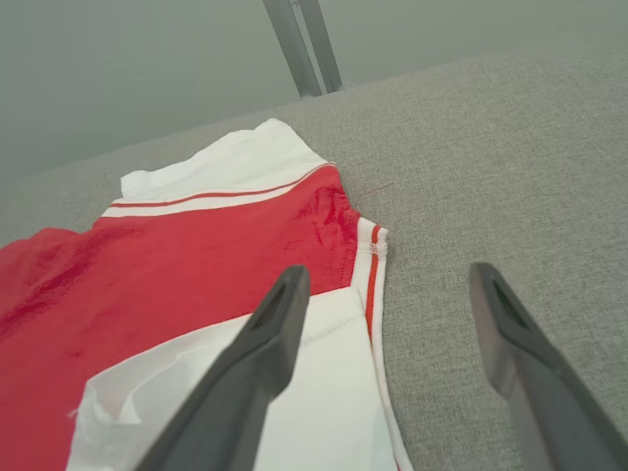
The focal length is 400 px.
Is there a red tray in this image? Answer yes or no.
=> No.
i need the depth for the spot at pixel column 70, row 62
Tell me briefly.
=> 70.4 cm, roughly.
